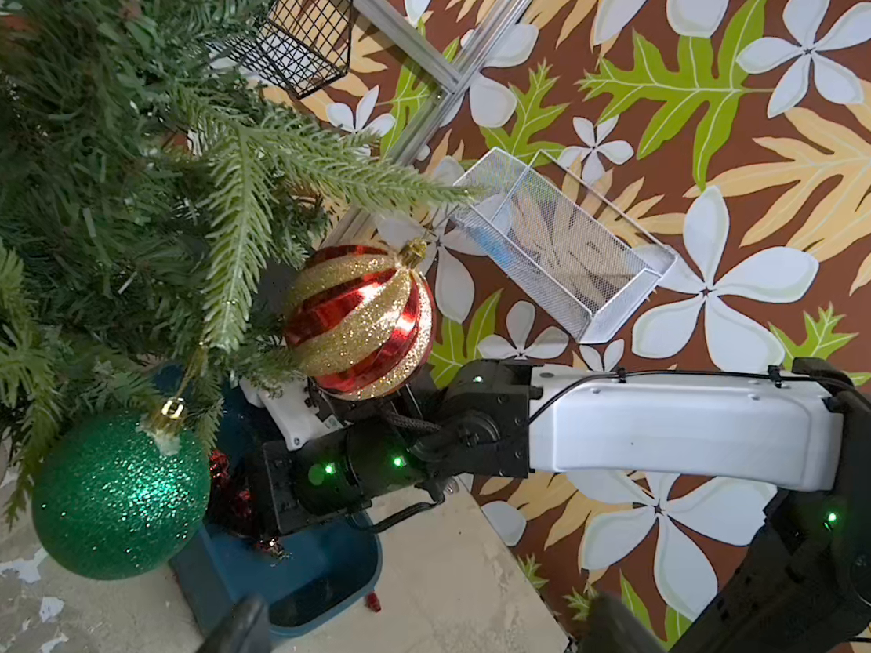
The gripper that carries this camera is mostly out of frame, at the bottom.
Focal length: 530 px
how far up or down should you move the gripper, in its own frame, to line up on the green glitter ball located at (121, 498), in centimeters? The TCP, moving up or down in gripper coordinates to center on the green glitter ball located at (121, 498), needs to go 3.8 centimeters down.
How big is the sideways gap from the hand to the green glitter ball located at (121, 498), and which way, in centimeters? Best guess: 10.2 centimeters to the left.
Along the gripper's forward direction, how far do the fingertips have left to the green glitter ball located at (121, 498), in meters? 0.070 meters ahead.
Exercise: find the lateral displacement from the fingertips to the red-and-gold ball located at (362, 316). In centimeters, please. 3.0 centimeters to the left to line up with the red-and-gold ball located at (362, 316).
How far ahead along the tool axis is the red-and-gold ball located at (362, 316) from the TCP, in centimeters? I'd say 14.9 centimeters.
